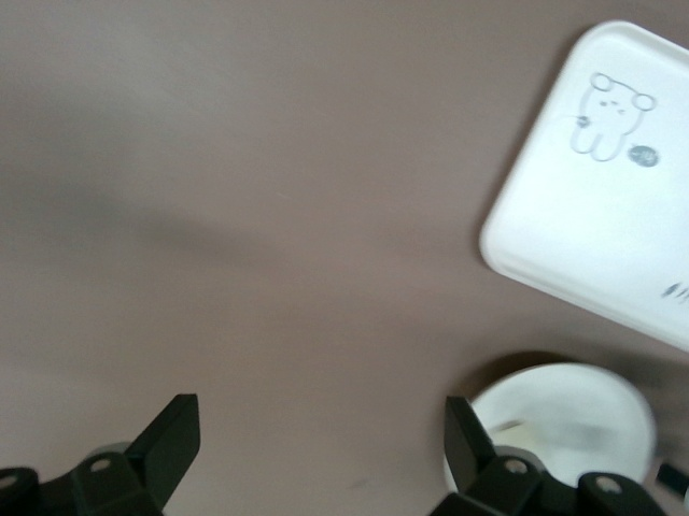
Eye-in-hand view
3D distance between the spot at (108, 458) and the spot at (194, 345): 31.0 centimetres
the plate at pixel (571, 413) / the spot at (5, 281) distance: 56.0 centimetres
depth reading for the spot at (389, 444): 43.1 centimetres
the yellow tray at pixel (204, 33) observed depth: no yellow tray visible
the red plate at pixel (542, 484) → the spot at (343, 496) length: not visible
